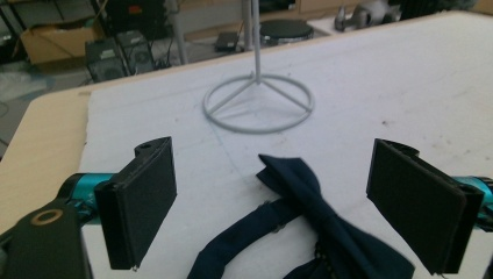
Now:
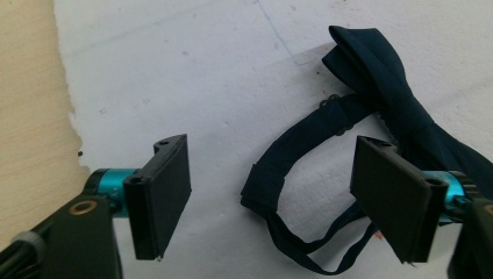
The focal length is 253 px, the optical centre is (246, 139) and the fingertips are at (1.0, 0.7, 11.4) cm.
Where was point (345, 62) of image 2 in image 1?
[272, 176]
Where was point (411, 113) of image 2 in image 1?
[319, 208]
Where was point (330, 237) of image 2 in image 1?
out of view
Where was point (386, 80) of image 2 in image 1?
[301, 187]
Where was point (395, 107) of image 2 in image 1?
[308, 204]
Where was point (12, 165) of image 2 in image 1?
out of view
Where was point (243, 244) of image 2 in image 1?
out of view
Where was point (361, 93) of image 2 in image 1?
[285, 197]
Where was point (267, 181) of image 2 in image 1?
[210, 269]
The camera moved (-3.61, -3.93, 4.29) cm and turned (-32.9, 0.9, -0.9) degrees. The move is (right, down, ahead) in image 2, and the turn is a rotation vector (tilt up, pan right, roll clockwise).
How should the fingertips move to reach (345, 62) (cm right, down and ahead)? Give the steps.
Match in image 1: (272, 176)
Lens distortion: small
With the camera's turn undone = (272, 176) rotated by (32.9, -0.9, 0.9) degrees = (271, 24)
Shift in x = 271 − 345 = -74 px
Pixels from centre = 271 − 246 = 25 px
Depth = (focal length × move right − pixels from centre × move ahead) ÷ shift = (253 × (-3.61) − 25 × 4.29) ÷ (-74) = (-913.33 − 107.25) ÷ (-74) = -1020.58 ÷ (-74) = 13.8 cm
Right of the camera = (x − centre x) × depth ÷ focal length = (345 − 246) × 13.8 ÷ 253 = 5.4 cm
Down from the camera = (y − centre y) × depth ÷ focal length = (62 − 139) × 13.8 ÷ 253 = -4.2 cm
From the fingertips = (right, down, depth) − fingertips = (5.4, -4.2, 13.8) − (1.0, 0.7, 11.4) = (4.4, -4.9, 2.4) cm
Between the fingers? no
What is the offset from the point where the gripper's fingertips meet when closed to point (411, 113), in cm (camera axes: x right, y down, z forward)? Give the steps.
Match in image 1: (319, 208)
Lens distortion: small
With the camera's turn undone = (319, 208) rotated by (32.9, -0.9, 0.9) degrees = (315, 60)
Shift in x = 315 − 411 = -96 px
Pixels from centre = 315 − 246 = 69 px
Depth = (focal length × move right − pixels from centre × move ahead) ÷ shift = (253 × (-3.61) − 69 × 4.29) ÷ (-96) = (-913.33 − 296.01) ÷ (-96) = -1209.34 ÷ (-96) = 12.6 cm
Right of the camera = (x − centre x) × depth ÷ focal length = (411 − 246) × 12.6 ÷ 253 = 8.2 cm
Down from the camera = (y − centre y) × depth ÷ focal length = (113 − 139) × 12.6 ÷ 253 = -1.3 cm
From the fingertips = (right, down, depth) − fingertips = (8.2, -1.3, 12.6) − (1.0, 0.7, 11.4) = (7.2, -2.0, 1.2) cm
Between the fingers? no
